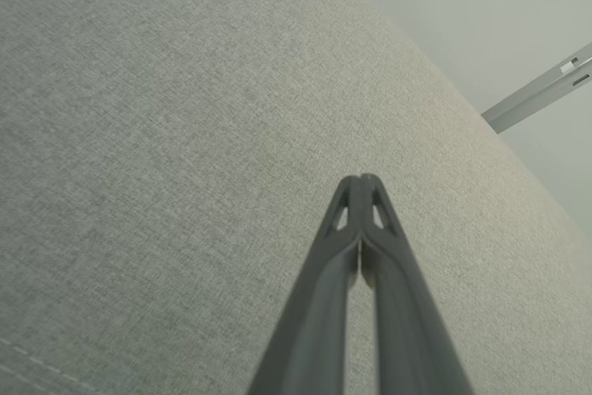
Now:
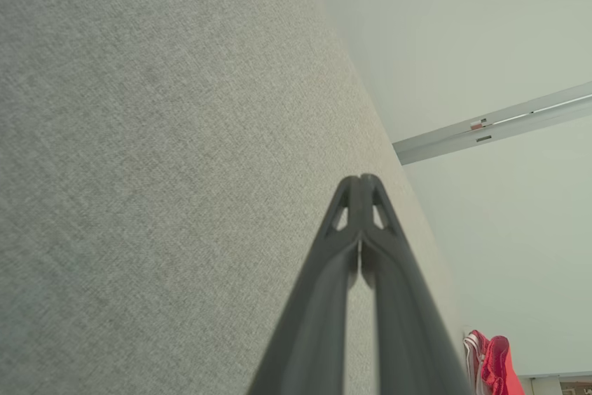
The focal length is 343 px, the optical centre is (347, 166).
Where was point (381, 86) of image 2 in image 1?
[450, 62]
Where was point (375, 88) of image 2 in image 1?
[444, 65]
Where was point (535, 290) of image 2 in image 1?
out of view
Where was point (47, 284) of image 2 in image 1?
[217, 272]
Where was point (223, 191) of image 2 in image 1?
[331, 178]
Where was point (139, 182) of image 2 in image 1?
[264, 181]
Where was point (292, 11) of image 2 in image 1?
[346, 11]
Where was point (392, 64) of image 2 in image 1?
[455, 35]
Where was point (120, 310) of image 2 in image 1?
[275, 288]
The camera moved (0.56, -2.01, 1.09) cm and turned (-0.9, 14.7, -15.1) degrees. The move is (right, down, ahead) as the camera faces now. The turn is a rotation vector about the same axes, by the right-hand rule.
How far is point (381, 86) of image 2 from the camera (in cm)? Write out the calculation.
In image 1: (450, 62)
Lens distortion: small
With the camera's turn undone = (450, 62) rotated by (0.9, -14.7, 15.1) degrees = (383, 79)
Parallax in y = 79 - 86 = -7 px, too small to triangulate
Estimated depth: about 78.9 cm
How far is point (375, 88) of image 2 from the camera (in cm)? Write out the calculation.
In image 1: (444, 65)
Lens distortion: small
With the camera's turn undone = (444, 65) rotated by (0.9, -14.7, 15.1) degrees = (377, 80)
Parallax in y = 80 - 88 = -8 px, too small to triangulate
Estimated depth: about 79.3 cm
